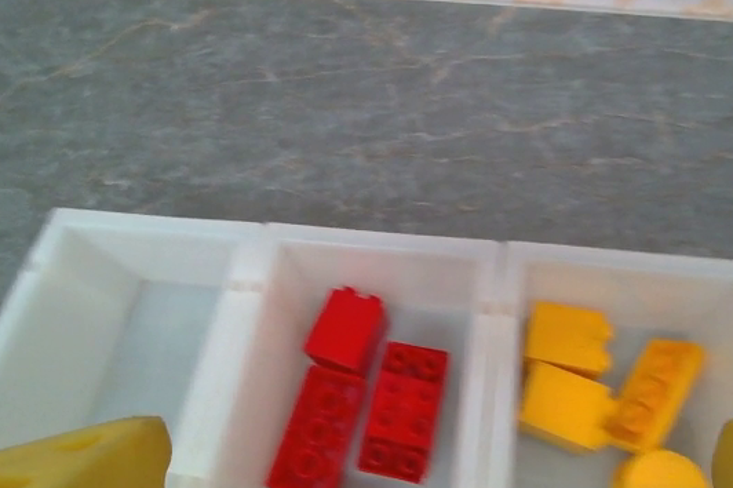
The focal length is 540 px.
Q: Give an estimate of the overall length of the long red lego at [407, 399].
A: approx. 2.5 inches
Q: camera to the long red lego at [407, 399] distance pls
A: approx. 10.3 inches
Q: Any idea how wide the long red lego at [407, 399] is?
A: approx. 1.3 inches
